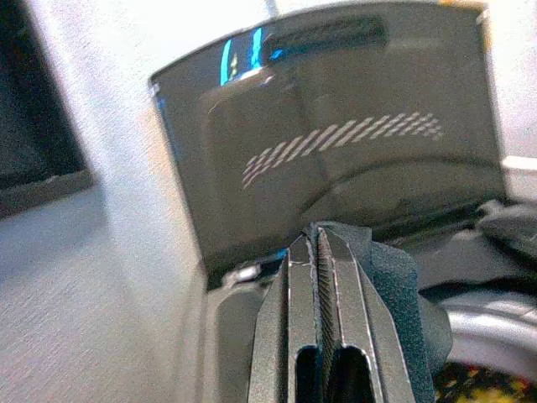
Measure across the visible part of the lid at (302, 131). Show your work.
Physical size: about 42.3 cm
Endpoints: (177, 164), (487, 83)
Size in pixels = sqrt((487 - 177)^2 + (164 - 83)^2) = 320 px
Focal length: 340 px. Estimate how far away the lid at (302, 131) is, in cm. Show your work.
Depth = focal length * physical size / size in pixels = 340 * 42.3 / 320 = 44.9 cm
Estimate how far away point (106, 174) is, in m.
0.533
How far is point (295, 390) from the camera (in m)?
0.065
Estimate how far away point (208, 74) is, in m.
0.398
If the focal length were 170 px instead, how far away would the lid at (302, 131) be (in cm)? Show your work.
Depth = focal length * physical size / size in pixels = 170 * 42.3 / 320 = 22.5 cm
